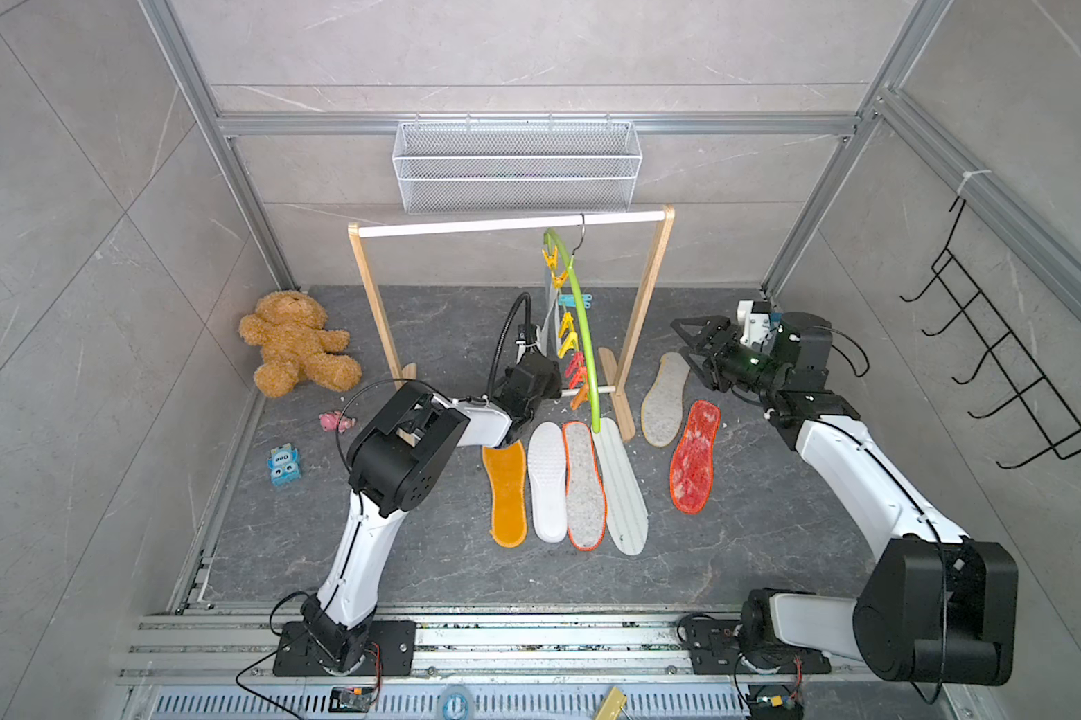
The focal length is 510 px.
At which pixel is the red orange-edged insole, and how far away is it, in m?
(693, 460), 0.946 m
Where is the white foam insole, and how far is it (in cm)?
(549, 487), 90.8 cm
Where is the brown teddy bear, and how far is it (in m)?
(291, 337), 1.021 m
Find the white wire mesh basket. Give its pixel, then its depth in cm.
(603, 174), 89.6 cm
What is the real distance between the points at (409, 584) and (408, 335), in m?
0.523
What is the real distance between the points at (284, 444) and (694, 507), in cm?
76.1
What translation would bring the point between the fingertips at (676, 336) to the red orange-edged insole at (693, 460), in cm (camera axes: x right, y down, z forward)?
7.0, 23.5, 11.8
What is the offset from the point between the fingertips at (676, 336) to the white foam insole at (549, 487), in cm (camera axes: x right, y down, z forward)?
-20.2, 27.3, 8.0
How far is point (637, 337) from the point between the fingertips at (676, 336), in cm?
7.3
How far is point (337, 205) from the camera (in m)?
1.090
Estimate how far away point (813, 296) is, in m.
1.139
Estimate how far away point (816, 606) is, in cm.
56.8
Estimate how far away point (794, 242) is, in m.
1.149
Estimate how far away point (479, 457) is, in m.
0.949
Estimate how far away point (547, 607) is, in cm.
80.5
